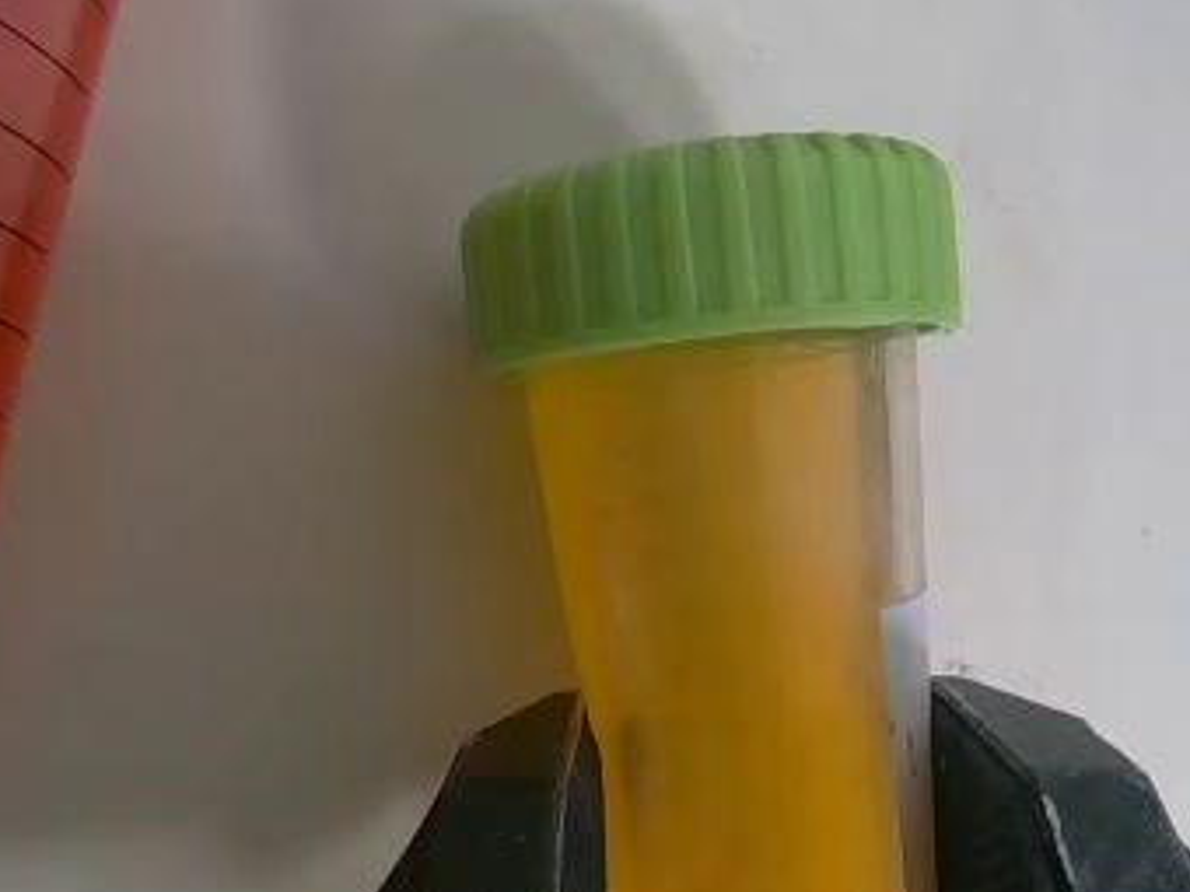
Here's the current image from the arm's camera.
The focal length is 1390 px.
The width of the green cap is 0.5 inches.
